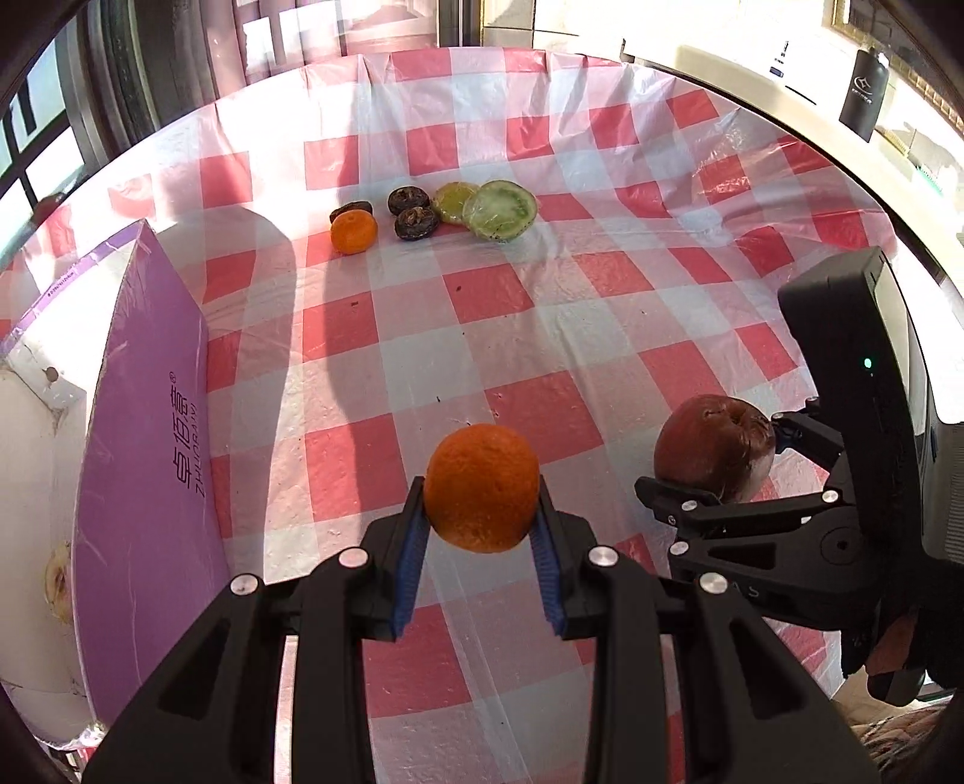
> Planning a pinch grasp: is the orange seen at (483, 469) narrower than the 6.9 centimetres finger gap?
yes
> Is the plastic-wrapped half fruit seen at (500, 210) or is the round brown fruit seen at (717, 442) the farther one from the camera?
the plastic-wrapped half fruit
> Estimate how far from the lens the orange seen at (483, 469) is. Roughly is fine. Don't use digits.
nine centimetres
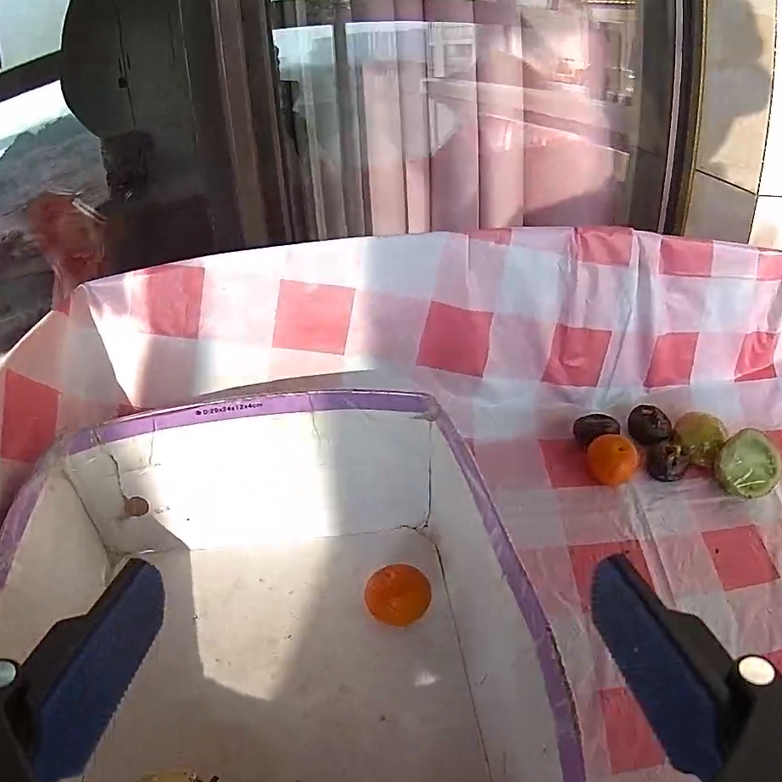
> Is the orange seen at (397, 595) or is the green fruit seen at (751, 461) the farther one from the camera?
the green fruit
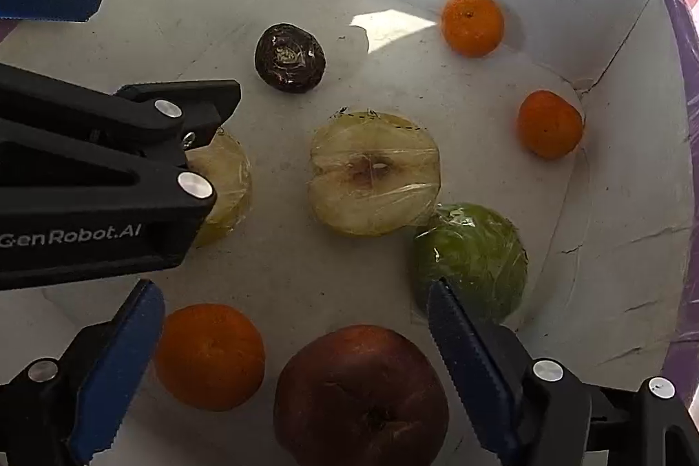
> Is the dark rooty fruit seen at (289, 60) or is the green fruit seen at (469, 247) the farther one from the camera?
the dark rooty fruit
